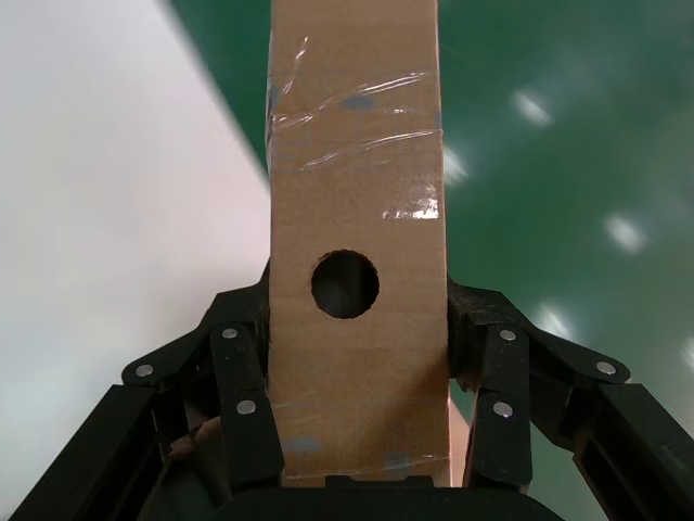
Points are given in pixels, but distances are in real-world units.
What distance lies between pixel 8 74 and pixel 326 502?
0.681 metres

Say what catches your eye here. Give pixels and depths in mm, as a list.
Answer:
- white table [24, 217]: 521 mm
- box [355, 164]: 142 mm

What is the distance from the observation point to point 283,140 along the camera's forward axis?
0.141 metres

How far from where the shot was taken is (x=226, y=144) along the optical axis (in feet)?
2.146

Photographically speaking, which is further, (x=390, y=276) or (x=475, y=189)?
(x=475, y=189)

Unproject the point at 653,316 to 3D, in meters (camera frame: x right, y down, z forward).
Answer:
(0.503, 0.092, 0.797)

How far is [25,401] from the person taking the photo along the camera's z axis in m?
0.481

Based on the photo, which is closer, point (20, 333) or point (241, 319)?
point (241, 319)

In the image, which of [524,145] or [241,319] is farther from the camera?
[524,145]

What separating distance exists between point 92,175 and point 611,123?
0.838 m

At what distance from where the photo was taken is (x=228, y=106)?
669 millimetres

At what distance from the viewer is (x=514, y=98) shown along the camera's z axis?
2.734 feet

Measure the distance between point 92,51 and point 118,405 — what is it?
654 millimetres

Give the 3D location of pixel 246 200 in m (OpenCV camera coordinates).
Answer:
(-0.139, -0.083, 0.648)

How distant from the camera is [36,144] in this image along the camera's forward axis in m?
0.545

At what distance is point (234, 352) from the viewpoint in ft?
0.357

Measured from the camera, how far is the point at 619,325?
2.642ft

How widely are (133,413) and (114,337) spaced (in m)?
0.499
